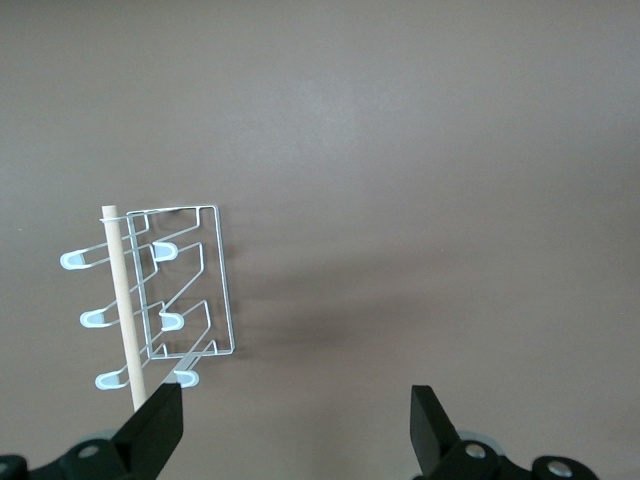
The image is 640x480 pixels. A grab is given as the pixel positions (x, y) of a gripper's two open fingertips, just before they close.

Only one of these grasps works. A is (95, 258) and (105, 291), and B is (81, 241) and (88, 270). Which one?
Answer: B

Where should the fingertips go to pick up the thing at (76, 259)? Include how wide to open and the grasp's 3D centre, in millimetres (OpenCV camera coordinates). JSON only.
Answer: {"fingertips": [[85, 238], [93, 271]], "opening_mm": 40, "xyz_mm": [-274, 13, 451]}

